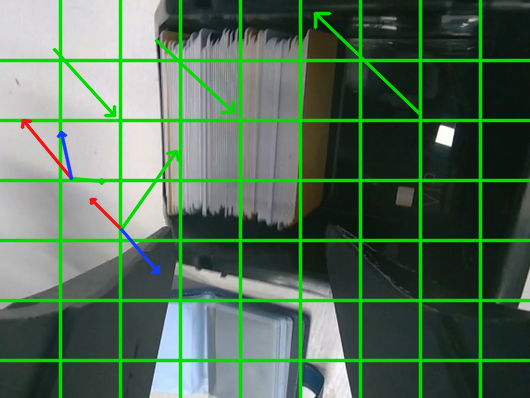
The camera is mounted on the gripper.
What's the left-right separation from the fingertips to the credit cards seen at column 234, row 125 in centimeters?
Left: 0.8 cm.
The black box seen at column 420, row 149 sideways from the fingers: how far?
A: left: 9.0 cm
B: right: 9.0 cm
B
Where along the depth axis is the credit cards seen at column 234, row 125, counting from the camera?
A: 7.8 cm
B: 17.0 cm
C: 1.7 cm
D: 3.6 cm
B
